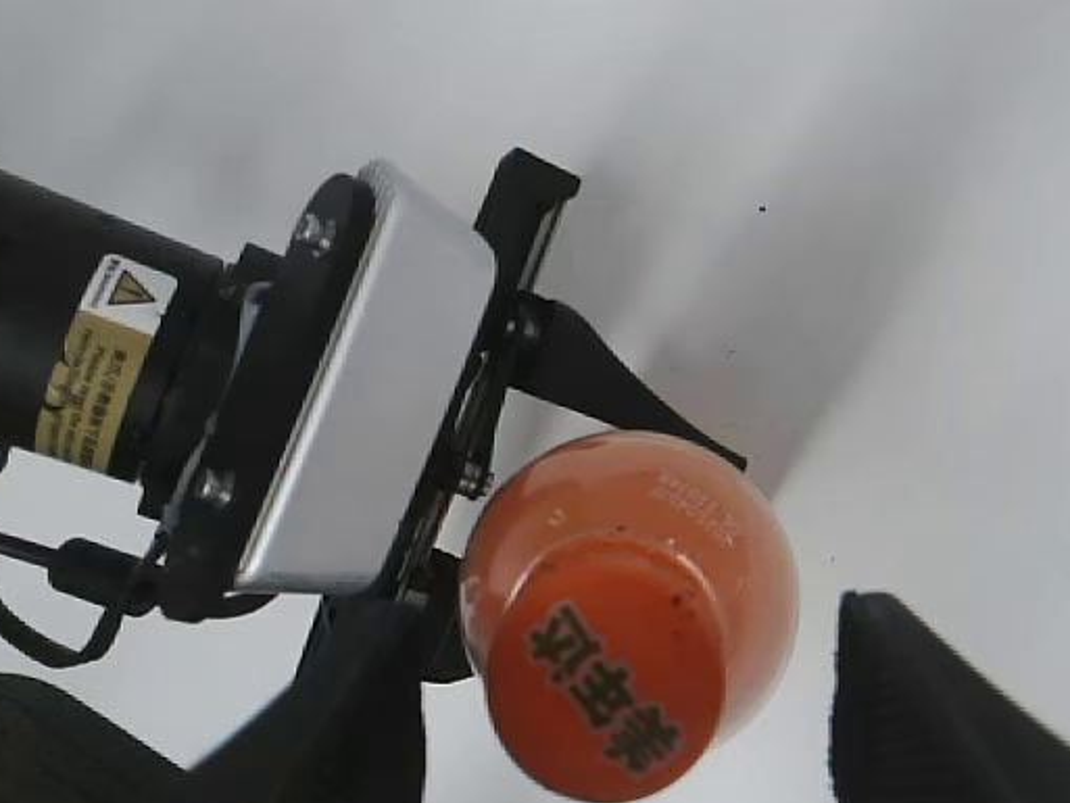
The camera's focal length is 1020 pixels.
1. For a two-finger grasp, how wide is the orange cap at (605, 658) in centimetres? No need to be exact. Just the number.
3
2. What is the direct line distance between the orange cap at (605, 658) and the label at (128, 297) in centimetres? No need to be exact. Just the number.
15
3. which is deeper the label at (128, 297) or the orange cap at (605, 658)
label
